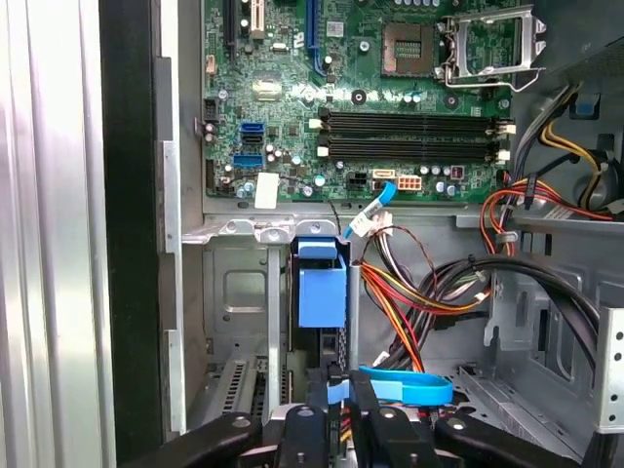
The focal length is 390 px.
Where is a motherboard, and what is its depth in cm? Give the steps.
Pixel: (326, 95)
Edge pixels: (204, 101), (510, 101)
Apparent size = 510 − 204 = 306 px
Actual size ≈ 23.9 cm
Distance from the camera = focal length × actual size / apparent size = 390 × 23.9 / 306 = 30.5 cm
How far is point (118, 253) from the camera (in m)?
0.15
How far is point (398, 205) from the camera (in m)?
0.32
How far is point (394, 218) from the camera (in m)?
0.32
